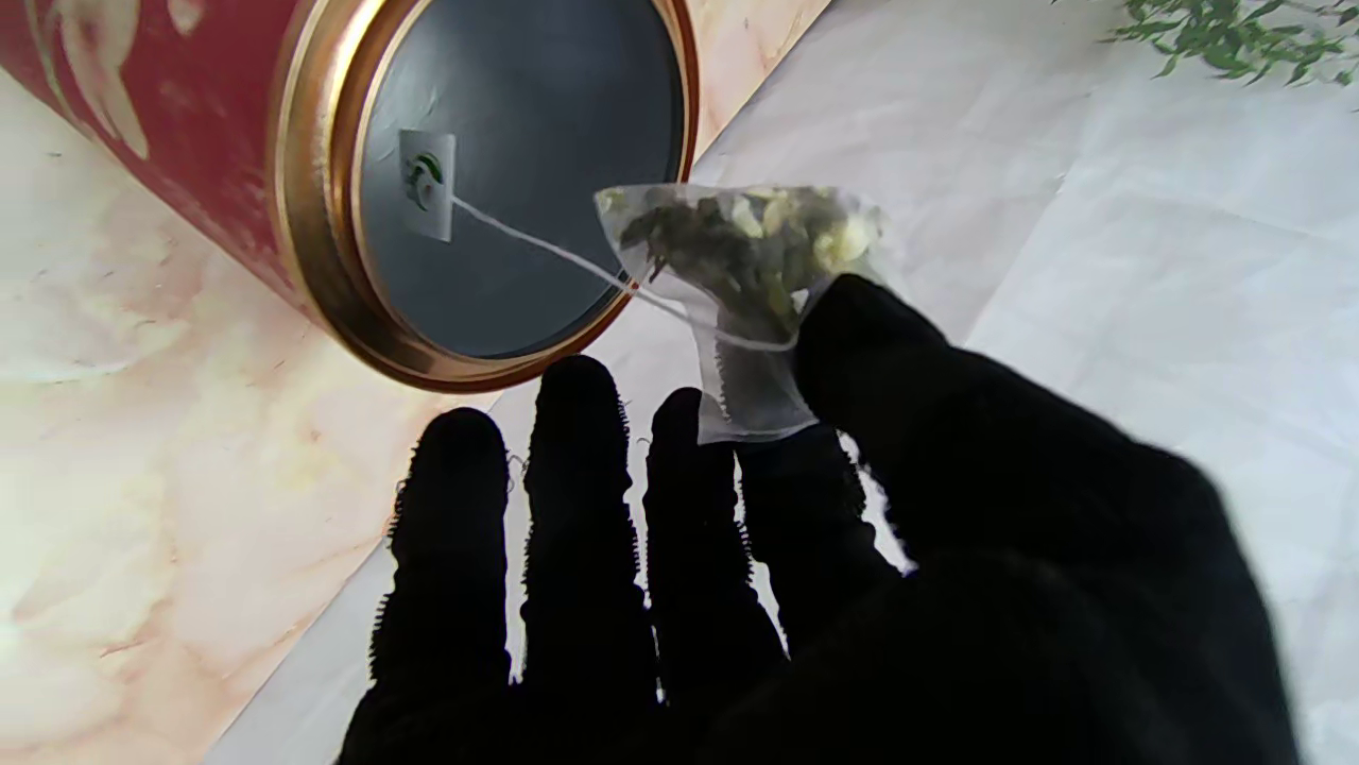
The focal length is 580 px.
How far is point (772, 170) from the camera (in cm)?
45.7
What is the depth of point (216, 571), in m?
0.286
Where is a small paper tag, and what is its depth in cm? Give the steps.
Pixel: (427, 147)
Opposite edges: (427, 132), (427, 236)
Span in pixels = 236 − 132 = 104 px
Actual span ≈ 1.6 cm
Depth = focal length × actual span / span in pixels = 580 × 1.6 / 104 = 8.9 cm
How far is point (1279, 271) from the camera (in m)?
0.329
